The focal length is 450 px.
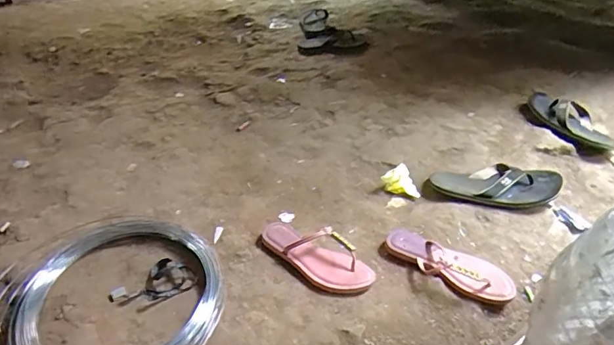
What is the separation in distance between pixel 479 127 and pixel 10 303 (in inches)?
42.64

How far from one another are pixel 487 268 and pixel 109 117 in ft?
3.380

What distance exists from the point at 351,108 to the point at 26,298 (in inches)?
35.71

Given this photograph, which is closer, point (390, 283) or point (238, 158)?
point (390, 283)

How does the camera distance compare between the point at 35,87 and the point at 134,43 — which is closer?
the point at 35,87

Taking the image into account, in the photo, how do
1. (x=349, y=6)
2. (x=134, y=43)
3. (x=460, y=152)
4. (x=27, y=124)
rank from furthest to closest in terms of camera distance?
(x=349, y=6) → (x=134, y=43) → (x=27, y=124) → (x=460, y=152)

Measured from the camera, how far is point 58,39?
135.9cm

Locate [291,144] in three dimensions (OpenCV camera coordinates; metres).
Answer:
(-0.040, -0.068, 1.096)

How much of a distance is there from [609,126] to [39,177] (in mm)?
1426

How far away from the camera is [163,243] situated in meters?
0.844

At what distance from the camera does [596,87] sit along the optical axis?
4.750 ft

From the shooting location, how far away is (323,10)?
1.823 metres

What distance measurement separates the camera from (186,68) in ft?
4.727

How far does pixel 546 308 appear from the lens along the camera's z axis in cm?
35.4

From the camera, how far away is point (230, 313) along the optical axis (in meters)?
0.732

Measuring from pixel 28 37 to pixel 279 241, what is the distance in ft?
3.755

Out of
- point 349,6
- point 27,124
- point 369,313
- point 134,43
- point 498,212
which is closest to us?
point 369,313

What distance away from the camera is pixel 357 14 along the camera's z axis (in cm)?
191.4

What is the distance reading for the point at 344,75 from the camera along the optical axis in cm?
141.5

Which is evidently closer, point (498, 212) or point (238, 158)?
point (498, 212)

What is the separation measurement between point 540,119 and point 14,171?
4.261ft

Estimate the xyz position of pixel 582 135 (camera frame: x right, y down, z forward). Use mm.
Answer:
(647, -87, 1116)

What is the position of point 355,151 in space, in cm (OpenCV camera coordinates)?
(11.6, -5.0, 110.4)
